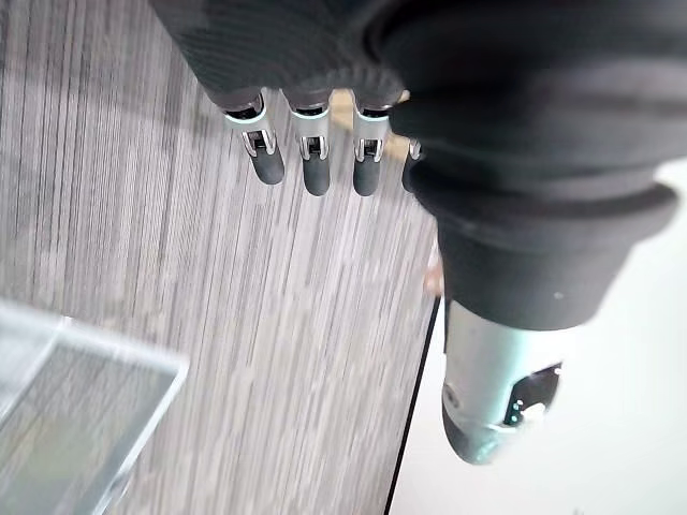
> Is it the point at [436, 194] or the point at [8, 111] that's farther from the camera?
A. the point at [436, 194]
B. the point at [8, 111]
B
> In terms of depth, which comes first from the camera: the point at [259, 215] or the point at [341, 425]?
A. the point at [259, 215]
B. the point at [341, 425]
A
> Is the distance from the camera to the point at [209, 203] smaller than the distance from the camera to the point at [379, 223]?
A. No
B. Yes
B
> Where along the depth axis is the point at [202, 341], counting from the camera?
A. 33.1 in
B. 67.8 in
A
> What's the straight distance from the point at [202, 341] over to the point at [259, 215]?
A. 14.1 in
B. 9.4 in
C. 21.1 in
A
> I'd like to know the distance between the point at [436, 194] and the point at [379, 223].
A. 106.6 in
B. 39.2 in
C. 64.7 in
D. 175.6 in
B
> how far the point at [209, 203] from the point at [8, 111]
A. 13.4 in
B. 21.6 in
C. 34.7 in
A
